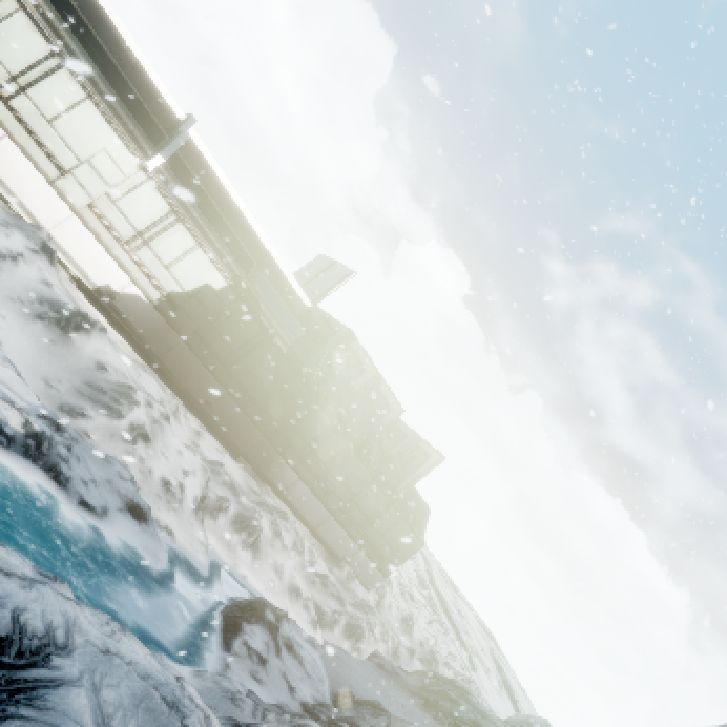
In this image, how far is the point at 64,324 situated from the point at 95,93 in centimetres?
598

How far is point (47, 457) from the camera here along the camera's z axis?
869 cm

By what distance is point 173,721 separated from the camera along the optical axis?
2947 mm

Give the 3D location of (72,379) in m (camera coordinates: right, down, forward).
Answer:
(-4.74, 0.35, 11.73)

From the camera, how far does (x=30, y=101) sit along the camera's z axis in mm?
14918

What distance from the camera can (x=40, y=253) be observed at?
13.3 metres

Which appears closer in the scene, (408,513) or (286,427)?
(286,427)

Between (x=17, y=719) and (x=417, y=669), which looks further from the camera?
(x=417, y=669)

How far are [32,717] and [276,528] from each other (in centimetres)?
1360

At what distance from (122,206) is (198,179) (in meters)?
2.29

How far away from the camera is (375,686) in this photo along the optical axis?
1526 cm

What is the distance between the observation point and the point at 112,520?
945cm

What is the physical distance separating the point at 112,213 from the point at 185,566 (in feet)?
28.1

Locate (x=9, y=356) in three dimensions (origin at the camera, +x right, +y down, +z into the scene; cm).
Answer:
(-520, -2, 1070)

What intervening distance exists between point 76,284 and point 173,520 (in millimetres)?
6990

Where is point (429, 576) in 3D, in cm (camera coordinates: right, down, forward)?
(490, 1558, 4700)

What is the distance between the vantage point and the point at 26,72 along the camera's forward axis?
48.4ft

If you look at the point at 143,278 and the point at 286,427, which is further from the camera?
the point at 286,427

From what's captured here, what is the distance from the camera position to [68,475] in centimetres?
884

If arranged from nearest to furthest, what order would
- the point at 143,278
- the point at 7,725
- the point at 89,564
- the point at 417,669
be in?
the point at 7,725, the point at 89,564, the point at 143,278, the point at 417,669

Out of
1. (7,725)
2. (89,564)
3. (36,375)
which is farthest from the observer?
(36,375)

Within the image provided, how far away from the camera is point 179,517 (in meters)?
12.0

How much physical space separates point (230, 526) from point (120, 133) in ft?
28.7
